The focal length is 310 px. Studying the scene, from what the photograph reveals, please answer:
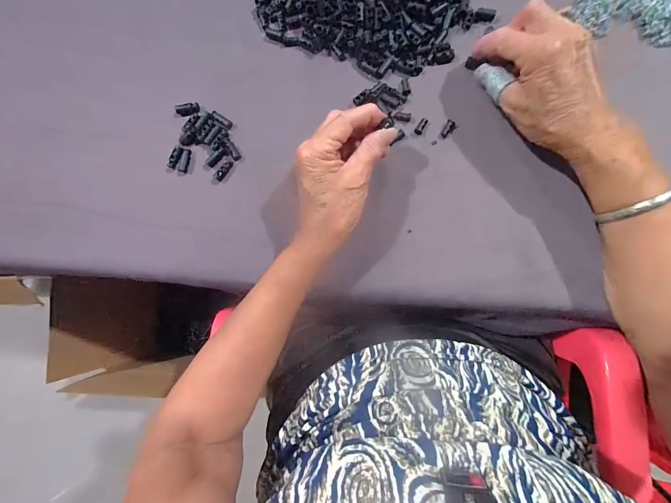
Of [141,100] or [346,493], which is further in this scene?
[141,100]

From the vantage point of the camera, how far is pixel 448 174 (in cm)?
30.4

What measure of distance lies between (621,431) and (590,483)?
0.139m

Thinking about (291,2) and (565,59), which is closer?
(565,59)

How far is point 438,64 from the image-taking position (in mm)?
323

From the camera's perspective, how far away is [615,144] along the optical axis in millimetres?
242

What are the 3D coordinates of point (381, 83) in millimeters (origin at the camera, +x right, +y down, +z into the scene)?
(48, -175, 324)

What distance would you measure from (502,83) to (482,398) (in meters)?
0.282

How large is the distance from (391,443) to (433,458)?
0.030 meters

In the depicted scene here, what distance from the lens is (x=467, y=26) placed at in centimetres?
32.0

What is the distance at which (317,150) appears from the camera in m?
0.248

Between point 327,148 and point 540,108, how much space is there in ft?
0.574

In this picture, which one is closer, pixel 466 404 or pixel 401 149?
pixel 466 404

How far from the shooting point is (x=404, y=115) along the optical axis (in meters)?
0.319

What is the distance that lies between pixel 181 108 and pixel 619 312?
469 millimetres

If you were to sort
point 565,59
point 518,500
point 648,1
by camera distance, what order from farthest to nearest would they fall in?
1. point 648,1
2. point 565,59
3. point 518,500

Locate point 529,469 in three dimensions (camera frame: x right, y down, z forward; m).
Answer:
(0.131, 0.147, 0.211)

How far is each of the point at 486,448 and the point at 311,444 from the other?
143 mm

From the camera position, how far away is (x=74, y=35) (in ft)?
1.673

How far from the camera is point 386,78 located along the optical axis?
0.327 m

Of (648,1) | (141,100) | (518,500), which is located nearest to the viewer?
(518,500)

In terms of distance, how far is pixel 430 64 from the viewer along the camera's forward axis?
12.74 inches

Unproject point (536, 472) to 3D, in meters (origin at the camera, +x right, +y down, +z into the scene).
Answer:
(0.134, 0.148, 0.209)
